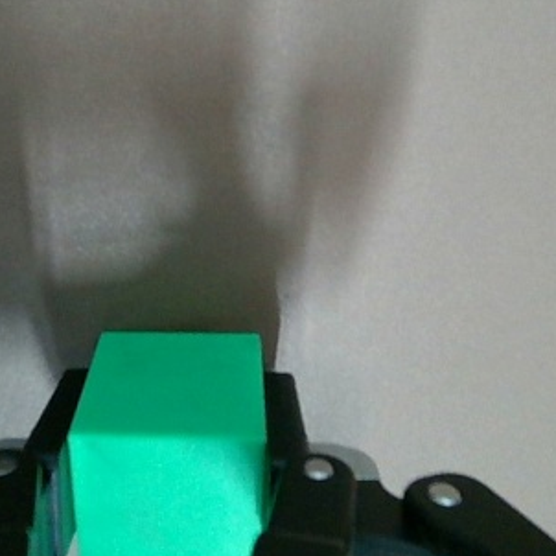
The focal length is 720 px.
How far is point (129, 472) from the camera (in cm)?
12.7
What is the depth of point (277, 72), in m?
0.140
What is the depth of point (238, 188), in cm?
14.9
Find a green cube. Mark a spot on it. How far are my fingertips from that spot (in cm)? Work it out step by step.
Where the fingertips would meet: at (178, 443), depth ≈ 16.4 cm
Green cube: at (168, 463), depth ≈ 12.7 cm
Forward = object depth − fingertip depth = 12.7 − 16.4 = -3.7 cm
Right of the fingertips ≈ 0.1 cm
Down from the fingertips ≈ -1.1 cm
Distance = √(forward² + right² + down²) = √((-3.7)² + 0.1² + (-1.1)²) = 3.9 cm
